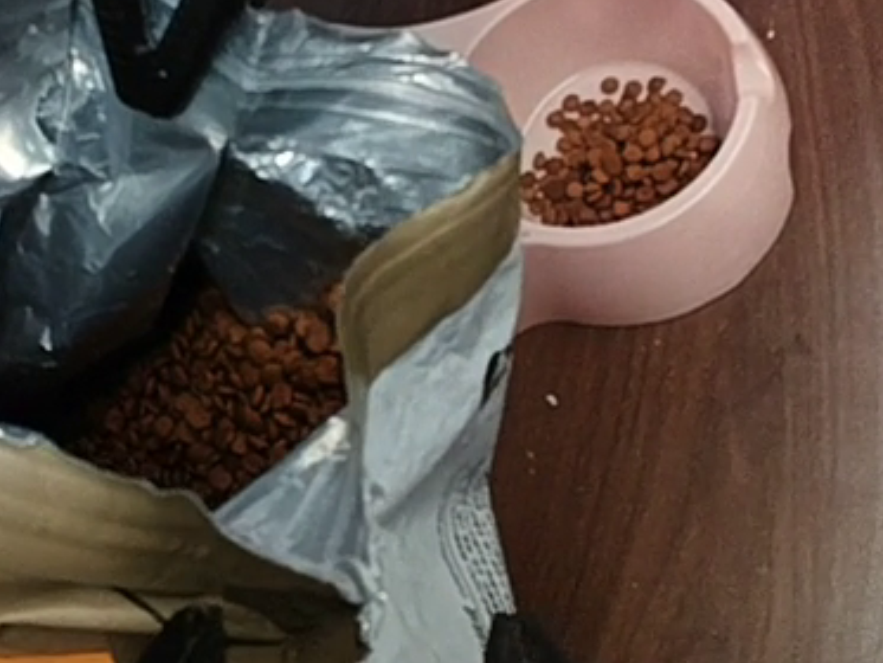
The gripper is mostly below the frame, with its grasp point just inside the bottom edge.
<question>What distance separates the pink double bowl @ (x=682, y=271) from the camera (m)? Round it. Leave out the unit.</question>
<answer>0.28</answer>
<question>Say whether the arm needs to shift left or right to align with the pink double bowl @ (x=682, y=271).</question>
<answer>right</answer>
